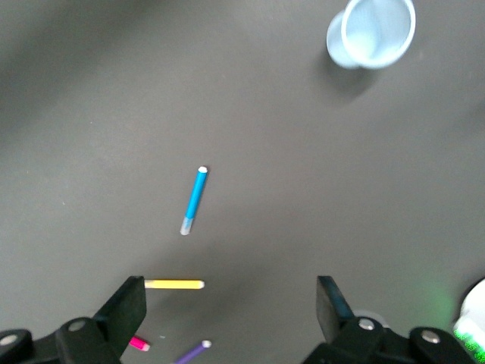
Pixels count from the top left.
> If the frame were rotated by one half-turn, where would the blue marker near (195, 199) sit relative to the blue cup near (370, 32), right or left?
right
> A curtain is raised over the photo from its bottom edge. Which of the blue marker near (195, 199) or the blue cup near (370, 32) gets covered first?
the blue marker
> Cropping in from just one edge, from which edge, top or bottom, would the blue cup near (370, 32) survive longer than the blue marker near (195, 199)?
bottom
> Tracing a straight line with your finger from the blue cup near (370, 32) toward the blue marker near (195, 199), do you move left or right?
left
